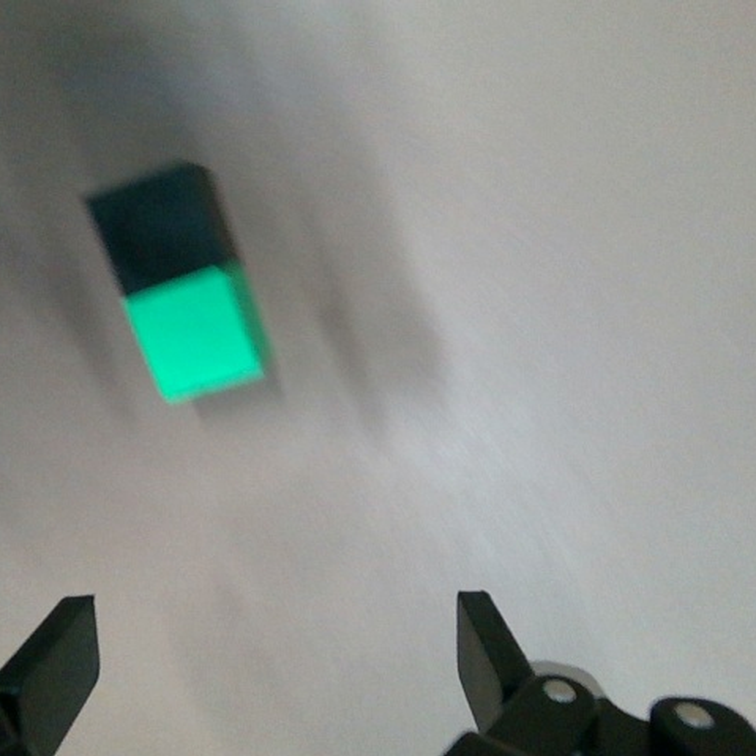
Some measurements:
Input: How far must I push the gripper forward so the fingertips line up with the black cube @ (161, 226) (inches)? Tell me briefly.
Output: Still 1.6 in.
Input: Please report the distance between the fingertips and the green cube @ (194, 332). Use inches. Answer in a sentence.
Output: The green cube @ (194, 332) is 3.4 in away.
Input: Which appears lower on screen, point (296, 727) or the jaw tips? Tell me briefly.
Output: In the photo, point (296, 727) appears lower than the jaw tips.
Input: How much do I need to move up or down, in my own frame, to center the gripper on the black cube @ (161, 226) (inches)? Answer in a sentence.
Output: That's 4.1 in up, gripper frame.
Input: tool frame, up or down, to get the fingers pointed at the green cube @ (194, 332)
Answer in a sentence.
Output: Move the gripper up.
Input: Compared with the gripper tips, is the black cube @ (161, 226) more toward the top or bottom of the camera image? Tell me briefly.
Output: The black cube @ (161, 226) is nearer the top of the camera image than the gripper tips.
